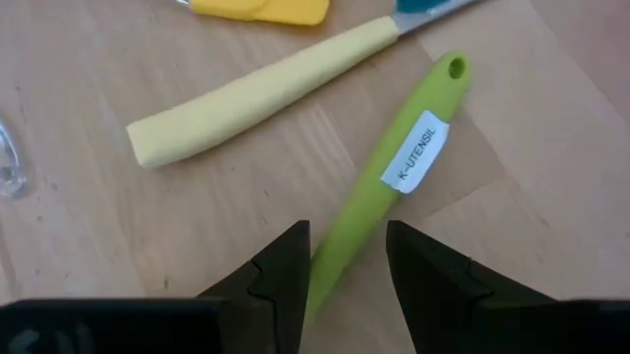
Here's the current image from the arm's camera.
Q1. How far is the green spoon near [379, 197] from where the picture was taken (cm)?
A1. about 10.5 cm

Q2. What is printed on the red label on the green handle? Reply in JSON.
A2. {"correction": "the label is white, not red", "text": "K-UTENSIL"}

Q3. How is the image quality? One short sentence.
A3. The image is a little soft and low in resolution, but the main objects are clear.

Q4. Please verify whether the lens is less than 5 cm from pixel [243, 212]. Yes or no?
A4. no

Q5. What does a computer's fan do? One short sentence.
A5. It moves air to carry heat away from the components.

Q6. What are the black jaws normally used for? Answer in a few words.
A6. gripping and picking up objects

